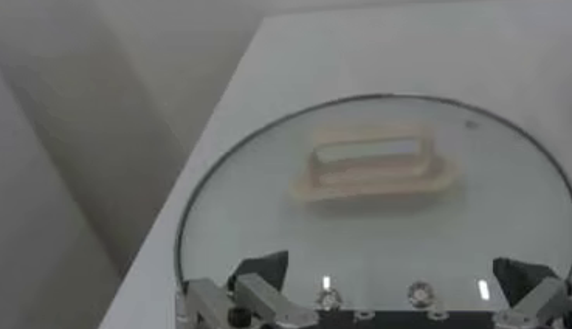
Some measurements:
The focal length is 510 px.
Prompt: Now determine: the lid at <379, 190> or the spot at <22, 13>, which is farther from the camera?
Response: the spot at <22, 13>

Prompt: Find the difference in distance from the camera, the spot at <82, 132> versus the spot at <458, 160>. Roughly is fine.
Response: roughly 18 inches

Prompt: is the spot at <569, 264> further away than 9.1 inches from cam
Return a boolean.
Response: true

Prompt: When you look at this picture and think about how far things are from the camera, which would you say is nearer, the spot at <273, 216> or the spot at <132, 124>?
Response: the spot at <273, 216>

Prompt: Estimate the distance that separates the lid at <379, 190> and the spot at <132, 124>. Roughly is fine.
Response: roughly 23 inches

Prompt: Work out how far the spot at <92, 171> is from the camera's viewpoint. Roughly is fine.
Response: roughly 36 inches

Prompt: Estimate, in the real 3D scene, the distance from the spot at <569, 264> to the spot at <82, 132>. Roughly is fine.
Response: roughly 29 inches

